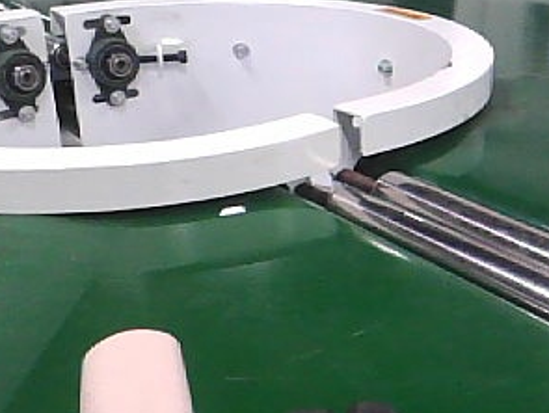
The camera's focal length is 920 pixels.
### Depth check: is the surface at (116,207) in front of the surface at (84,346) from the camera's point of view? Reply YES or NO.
NO

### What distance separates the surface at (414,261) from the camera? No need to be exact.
The camera is 21 inches from the surface at (414,261).

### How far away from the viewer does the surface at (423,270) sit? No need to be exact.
Roughly 21 inches from the viewpoint.

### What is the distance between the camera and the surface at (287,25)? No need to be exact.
The depth is 44 inches.

